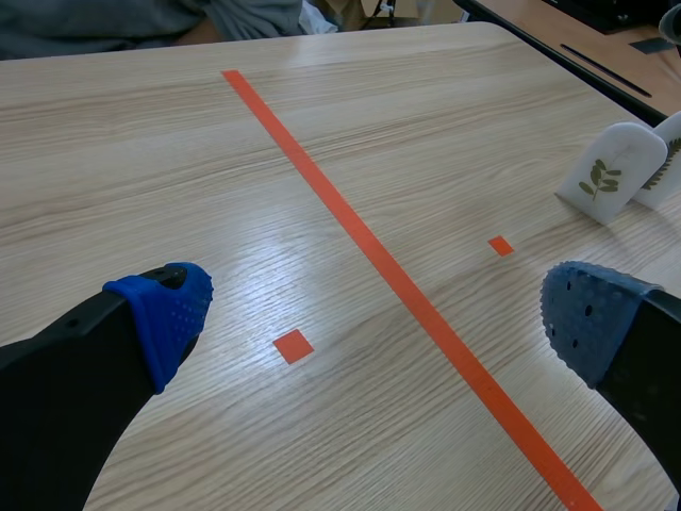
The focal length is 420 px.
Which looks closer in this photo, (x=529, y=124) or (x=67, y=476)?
(x=67, y=476)

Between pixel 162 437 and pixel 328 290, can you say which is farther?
pixel 328 290

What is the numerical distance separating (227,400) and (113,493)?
0.228 ft

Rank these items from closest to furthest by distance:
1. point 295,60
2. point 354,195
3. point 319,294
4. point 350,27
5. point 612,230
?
1. point 319,294
2. point 354,195
3. point 612,230
4. point 295,60
5. point 350,27

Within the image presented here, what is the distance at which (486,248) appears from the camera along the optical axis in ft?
1.220

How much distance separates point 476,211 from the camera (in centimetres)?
40.1

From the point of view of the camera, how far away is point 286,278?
308mm

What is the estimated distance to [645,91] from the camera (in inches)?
26.62

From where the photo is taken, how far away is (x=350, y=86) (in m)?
0.495

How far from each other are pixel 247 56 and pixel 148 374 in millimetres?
487

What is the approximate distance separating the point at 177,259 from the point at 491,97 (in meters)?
0.460

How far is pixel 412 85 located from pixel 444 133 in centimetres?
9.8

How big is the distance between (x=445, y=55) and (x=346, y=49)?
15.4 centimetres

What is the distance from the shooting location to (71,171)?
0.328 m

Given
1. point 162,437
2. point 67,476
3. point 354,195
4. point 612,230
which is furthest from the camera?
point 612,230

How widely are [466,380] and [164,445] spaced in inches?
7.56

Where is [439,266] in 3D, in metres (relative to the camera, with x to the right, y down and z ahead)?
(0.079, 0.002, 0.346)

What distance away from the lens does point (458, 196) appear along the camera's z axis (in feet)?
1.342

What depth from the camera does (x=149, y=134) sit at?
1.224 feet

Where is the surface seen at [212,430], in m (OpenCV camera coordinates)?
(-0.074, 0.094, 0.234)

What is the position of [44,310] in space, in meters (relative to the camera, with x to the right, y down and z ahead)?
(-0.186, 0.029, 0.256)

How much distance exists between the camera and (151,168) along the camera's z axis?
0.348 metres

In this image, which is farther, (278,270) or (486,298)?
(486,298)
